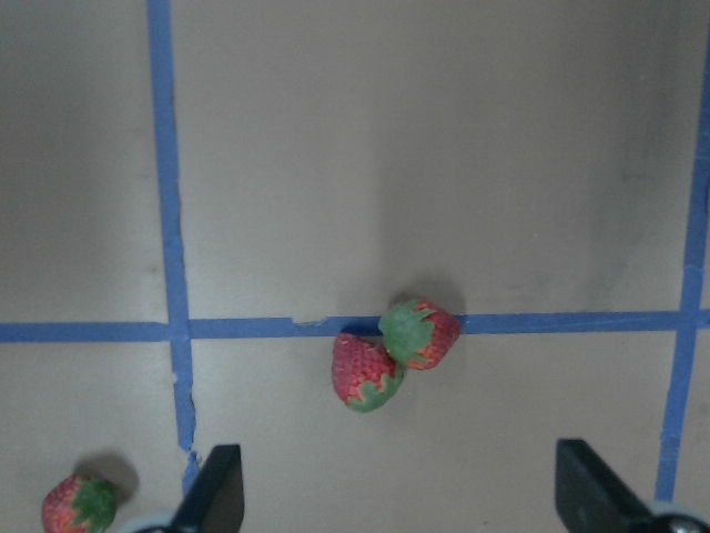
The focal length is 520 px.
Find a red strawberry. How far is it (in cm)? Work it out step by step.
Location: (368, 378)
Opposite edges: (333, 364), (396, 388)
Span in pixels = sqrt((396 - 333)^2 + (388 - 364)^2) = 67 px
True span: about 3.0 cm
Depth = focal length * true span / span in pixels = 520 * 3.0 / 67 = 23.3 cm
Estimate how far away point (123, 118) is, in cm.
22.5
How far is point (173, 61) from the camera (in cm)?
22.1
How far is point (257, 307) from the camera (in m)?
0.243
